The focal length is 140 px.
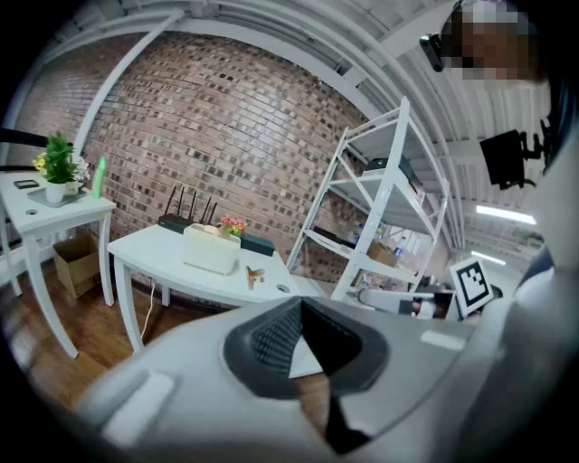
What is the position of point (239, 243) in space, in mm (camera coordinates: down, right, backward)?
(58, -226, -559)

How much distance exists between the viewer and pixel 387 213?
102.2 cm

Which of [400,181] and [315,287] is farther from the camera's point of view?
[315,287]

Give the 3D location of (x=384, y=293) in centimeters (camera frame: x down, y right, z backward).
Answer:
(8.5, 12.5, -15.3)

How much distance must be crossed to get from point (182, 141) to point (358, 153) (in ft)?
4.53

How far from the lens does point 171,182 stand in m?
0.72

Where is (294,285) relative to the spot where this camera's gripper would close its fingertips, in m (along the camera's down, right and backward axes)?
(0.223, 0.003, -0.545)

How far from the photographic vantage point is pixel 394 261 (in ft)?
2.23

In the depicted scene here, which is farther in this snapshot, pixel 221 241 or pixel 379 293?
pixel 221 241

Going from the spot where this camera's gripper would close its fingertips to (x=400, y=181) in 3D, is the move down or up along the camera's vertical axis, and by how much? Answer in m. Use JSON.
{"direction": "up", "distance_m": 0.299}

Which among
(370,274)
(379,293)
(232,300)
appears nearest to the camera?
(379,293)

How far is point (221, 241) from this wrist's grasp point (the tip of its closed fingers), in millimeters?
454

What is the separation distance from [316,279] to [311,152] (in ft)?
3.69

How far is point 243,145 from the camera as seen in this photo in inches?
32.39

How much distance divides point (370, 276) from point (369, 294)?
1645 mm

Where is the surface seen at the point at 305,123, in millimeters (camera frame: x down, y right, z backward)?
(-839, 103, -908)

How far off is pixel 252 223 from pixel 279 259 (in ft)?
1.05

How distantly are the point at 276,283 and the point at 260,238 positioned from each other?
0.46 metres

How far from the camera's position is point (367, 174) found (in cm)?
72.7

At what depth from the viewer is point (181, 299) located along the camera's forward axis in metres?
0.95

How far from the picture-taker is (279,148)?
2.959 feet

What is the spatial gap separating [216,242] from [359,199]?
1.08 m

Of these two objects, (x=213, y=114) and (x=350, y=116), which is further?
(x=350, y=116)

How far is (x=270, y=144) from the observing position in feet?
2.88

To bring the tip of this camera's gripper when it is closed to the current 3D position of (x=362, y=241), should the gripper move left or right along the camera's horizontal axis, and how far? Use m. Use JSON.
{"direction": "right", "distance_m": 0.282}

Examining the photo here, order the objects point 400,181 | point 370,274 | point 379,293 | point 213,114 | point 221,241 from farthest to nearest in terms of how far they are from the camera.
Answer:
point 370,274
point 213,114
point 400,181
point 221,241
point 379,293

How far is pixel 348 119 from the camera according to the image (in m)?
1.00
